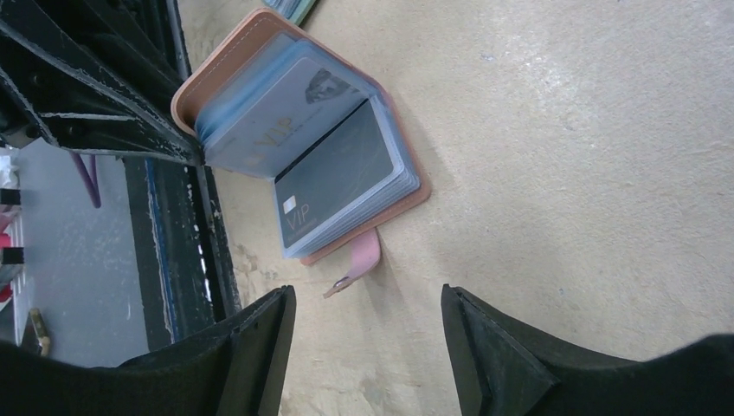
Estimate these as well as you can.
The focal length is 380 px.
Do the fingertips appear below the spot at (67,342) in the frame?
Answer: no
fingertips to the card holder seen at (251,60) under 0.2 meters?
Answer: yes
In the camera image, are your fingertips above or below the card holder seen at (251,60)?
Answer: below
